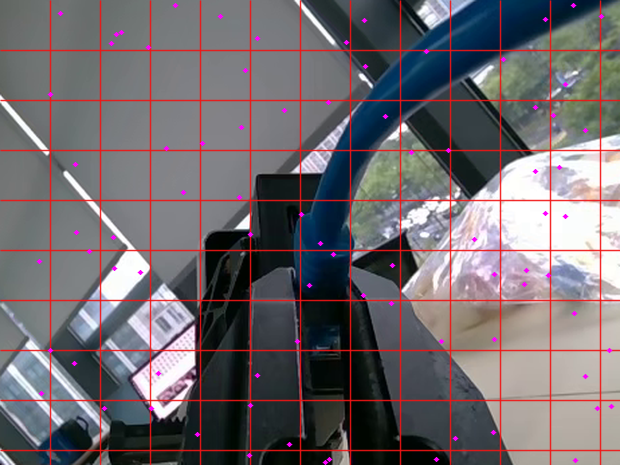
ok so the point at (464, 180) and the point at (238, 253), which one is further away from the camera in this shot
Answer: I think the point at (464, 180).
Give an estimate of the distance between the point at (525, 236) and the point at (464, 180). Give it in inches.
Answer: Around 21.4 inches.
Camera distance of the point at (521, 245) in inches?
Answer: Roughly 20.0 inches.
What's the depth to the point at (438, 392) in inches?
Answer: Maybe 2.5 inches.
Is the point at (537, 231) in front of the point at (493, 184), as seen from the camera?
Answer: Yes
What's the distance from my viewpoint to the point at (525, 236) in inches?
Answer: Looks like 20.2 inches.
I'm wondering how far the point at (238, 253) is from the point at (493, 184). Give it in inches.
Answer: I get 21.5 inches.
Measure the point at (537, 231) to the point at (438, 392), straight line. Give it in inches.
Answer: They're about 19.3 inches apart.
